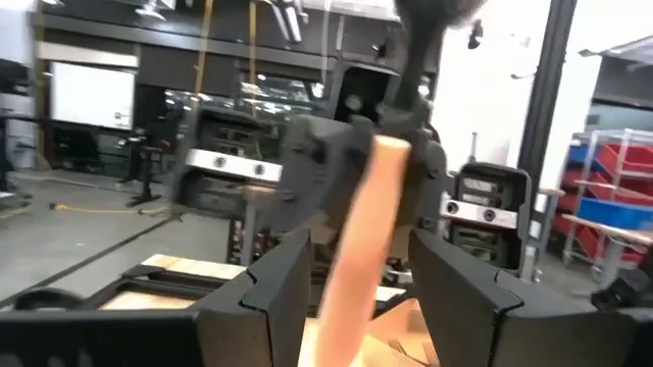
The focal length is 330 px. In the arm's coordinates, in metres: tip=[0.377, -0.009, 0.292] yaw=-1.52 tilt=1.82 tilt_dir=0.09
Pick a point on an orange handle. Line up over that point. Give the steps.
Orange handle: pixel (357, 234)
Where the gripper would land: (360, 244)
Gap right in the image ≈ -0.002 m
Gap up in the image ≈ 0.000 m
Image right, in the arm's axes = (cos(yaw), sin(yaw)) = (cos(-1.52), sin(-1.52)) = (0.051, -0.999)
Image up, in the arm's axes = (-sin(yaw), cos(yaw)) = (0.999, 0.051)
Move = gap right × image right + gap up × image up = -0.002 × (0.051, -0.999) + 0.000 × (0.999, 0.051) = (0.000, 0.002) m
Goal = tip + move = (0.377, -0.009) + (0.000, 0.002) = (0.377, -0.007) m
Length of the move = √(0.000² + 0.002²) = 0.002 m
Lined up before moving (within 0.02 m)? 0.002 < 0.02, so yes
